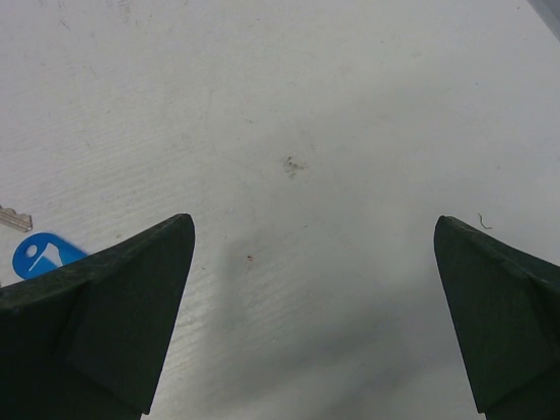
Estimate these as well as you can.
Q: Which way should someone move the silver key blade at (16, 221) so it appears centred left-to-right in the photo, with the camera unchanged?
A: right
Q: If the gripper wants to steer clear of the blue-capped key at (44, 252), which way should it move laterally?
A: right
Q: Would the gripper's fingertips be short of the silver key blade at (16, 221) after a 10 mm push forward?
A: yes
